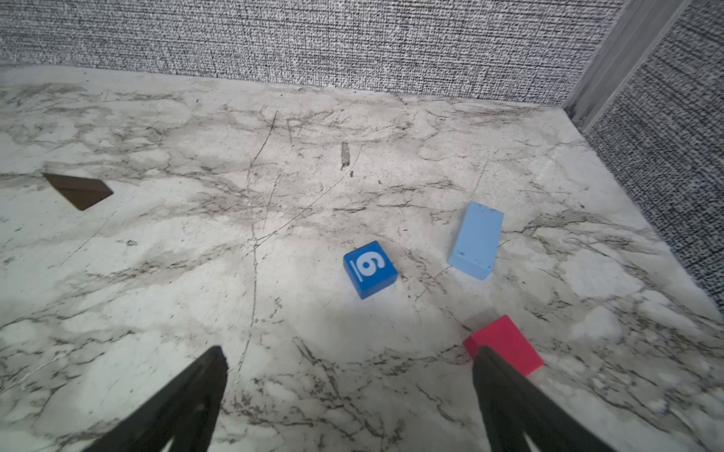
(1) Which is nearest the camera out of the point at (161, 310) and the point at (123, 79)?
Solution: the point at (161, 310)
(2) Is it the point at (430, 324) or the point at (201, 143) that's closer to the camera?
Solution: The point at (430, 324) is closest.
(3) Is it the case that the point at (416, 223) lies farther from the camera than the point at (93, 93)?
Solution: no
